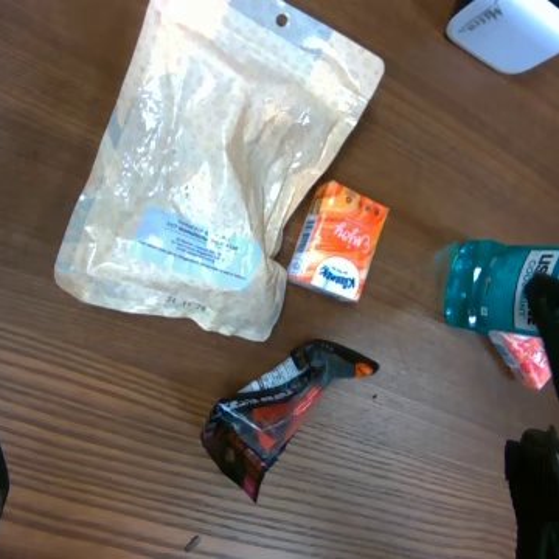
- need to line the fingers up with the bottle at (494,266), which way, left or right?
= right
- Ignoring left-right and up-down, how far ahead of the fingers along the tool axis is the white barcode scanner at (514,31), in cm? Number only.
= 36.3
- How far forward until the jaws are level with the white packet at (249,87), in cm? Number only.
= 27.5
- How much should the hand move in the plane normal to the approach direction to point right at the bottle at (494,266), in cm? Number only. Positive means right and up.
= (17.7, -8.7)
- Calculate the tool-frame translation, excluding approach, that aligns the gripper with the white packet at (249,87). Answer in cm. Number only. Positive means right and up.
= (-0.9, 4.1)
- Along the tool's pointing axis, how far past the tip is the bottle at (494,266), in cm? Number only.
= 28.0
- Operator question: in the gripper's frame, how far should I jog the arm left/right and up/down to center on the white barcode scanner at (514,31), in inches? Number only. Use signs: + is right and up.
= (7.7, 3.0)
